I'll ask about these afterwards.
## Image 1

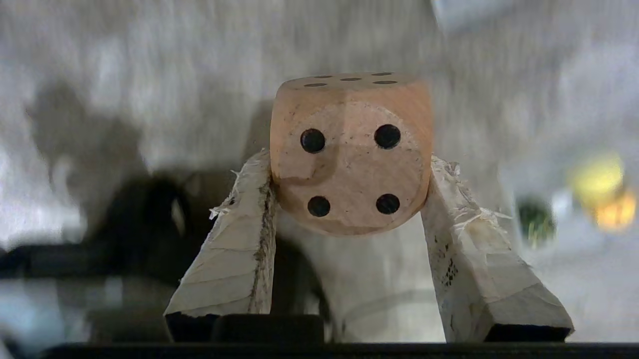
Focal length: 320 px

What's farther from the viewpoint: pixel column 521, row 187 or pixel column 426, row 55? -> pixel column 521, row 187
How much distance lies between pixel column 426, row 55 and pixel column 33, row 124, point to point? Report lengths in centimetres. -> 60.9
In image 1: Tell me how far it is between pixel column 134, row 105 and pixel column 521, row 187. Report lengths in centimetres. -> 61.2
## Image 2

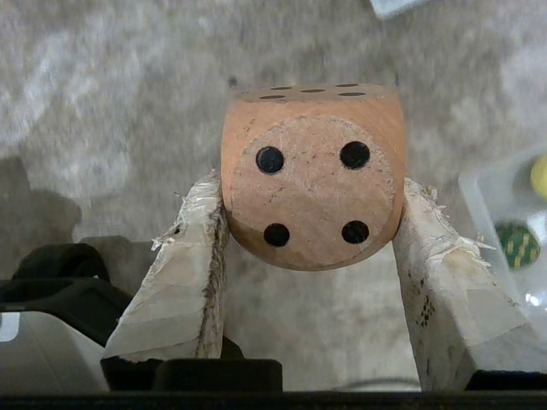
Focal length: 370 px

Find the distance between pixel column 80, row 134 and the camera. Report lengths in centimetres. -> 53.3
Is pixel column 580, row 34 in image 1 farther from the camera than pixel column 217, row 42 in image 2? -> No
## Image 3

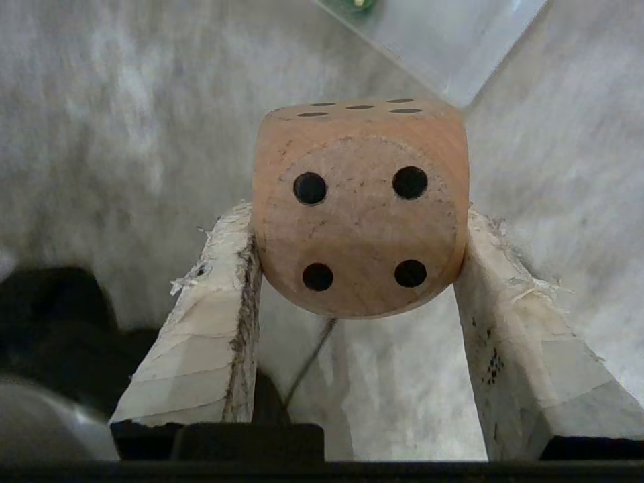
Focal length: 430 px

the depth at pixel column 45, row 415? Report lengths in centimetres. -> 28.4
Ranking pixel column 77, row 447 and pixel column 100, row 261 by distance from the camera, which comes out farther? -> pixel column 100, row 261
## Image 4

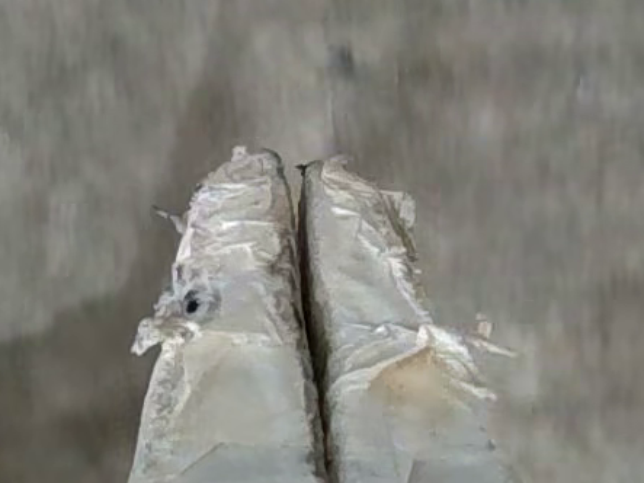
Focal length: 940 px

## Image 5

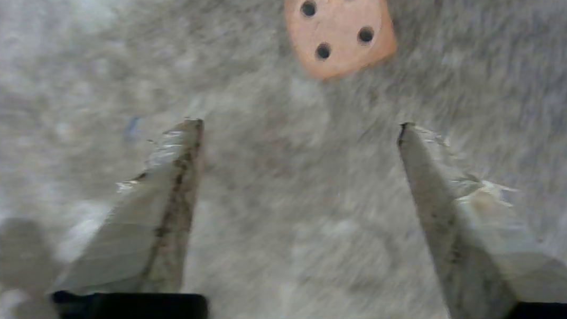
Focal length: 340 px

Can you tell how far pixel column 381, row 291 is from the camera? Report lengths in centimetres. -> 26.6
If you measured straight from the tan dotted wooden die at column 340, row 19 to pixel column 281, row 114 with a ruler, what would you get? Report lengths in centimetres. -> 9.3
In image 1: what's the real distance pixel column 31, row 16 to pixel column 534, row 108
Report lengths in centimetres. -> 68.9
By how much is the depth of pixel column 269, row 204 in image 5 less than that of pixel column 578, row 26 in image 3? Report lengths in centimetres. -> 15.1
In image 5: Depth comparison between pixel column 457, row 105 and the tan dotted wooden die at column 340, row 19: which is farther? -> pixel column 457, row 105
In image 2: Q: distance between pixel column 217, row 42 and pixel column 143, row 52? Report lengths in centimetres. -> 10.4
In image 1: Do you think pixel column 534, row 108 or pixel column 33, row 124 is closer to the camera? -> pixel column 534, row 108
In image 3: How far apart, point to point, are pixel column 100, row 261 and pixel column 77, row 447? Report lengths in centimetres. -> 27.0
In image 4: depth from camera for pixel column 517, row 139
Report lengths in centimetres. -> 52.1
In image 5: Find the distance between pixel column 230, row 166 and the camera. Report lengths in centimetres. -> 26.6
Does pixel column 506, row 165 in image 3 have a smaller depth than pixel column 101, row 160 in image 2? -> Yes
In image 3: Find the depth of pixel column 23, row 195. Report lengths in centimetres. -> 49.1
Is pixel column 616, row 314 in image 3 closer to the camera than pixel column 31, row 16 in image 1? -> No
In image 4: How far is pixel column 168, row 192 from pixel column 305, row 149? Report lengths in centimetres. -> 8.0
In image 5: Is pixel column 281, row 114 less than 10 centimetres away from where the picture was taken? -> No
